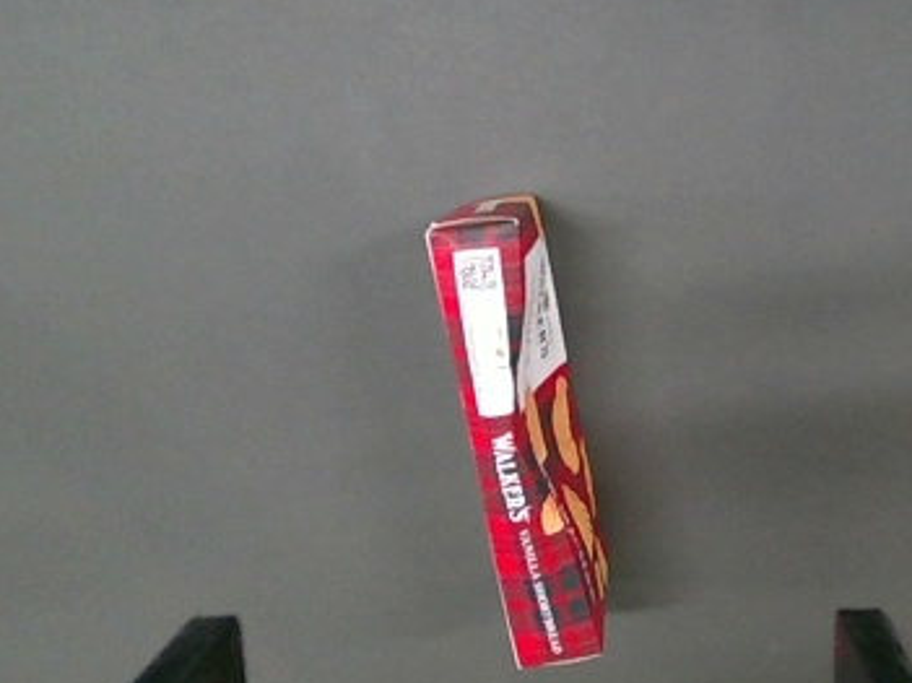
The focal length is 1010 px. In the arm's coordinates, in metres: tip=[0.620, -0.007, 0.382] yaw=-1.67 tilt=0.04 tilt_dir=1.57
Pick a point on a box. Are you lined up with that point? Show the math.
Box: at (526, 434)
Going straight down, the gripper lands at: (606, 274)
Offset right in the picture ~ -0.034 m
Offset up in the picture ~ -0.059 m
Picture right, in the arm's axes = (cos(yaw), sin(yaw)) = (cos(-1.67), sin(-1.67)) = (-0.099, -0.995)
Picture up, in the arm's axes = (-sin(yaw), cos(yaw)) = (0.995, -0.099)
Move = offset right * picture right + offset up * picture up = -0.034 * (-0.099, -0.995) + (-0.059) * (0.995, -0.099) = (-0.055, 0.040) m
Target = tip + move = (0.620, -0.007) + (-0.055, 0.040) = (0.565, 0.033) m
Length of the move = sqrt((-0.055)**2 + 0.040**2) = 0.068 m
Lined up (within 0.02 m)? 0.068 >= 0.02, so no
